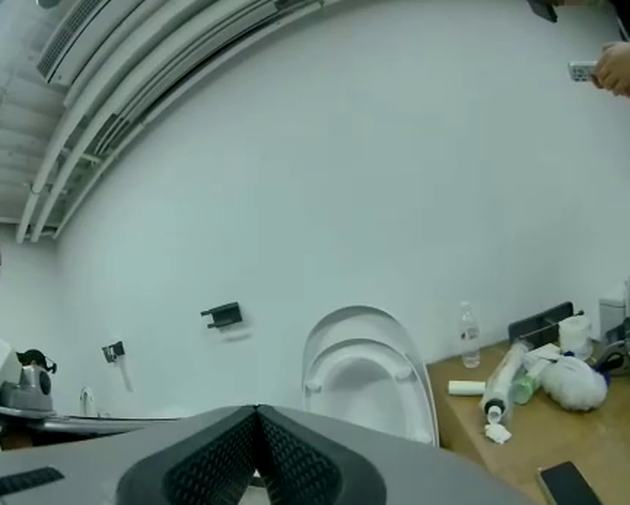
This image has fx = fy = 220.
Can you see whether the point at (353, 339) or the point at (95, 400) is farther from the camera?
The point at (95, 400)
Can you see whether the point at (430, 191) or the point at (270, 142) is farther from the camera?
The point at (270, 142)
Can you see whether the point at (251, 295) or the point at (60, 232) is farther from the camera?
The point at (60, 232)
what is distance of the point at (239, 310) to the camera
0.947 m
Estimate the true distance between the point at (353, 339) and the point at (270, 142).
0.930 m
